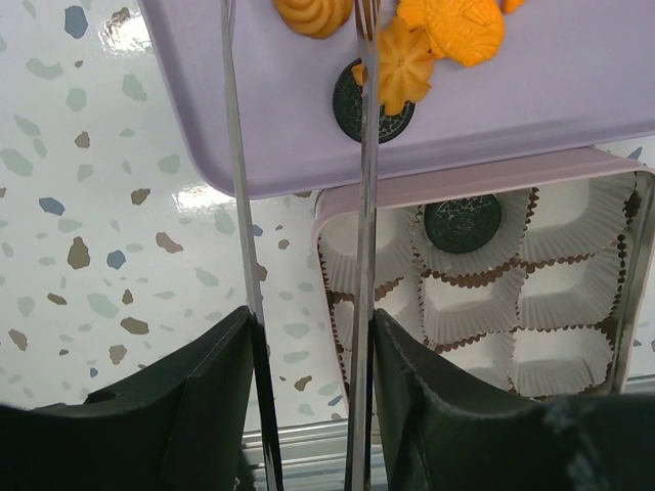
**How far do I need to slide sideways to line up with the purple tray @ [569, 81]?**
14.2 cm right, more or less.

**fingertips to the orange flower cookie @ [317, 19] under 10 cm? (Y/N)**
N

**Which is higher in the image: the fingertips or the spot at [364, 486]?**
In the image, the fingertips appear higher than the spot at [364, 486].

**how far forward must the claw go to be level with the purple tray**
Around 13.8 cm to go.

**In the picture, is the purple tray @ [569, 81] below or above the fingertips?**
The purple tray @ [569, 81] appears above the fingertips in the picture.

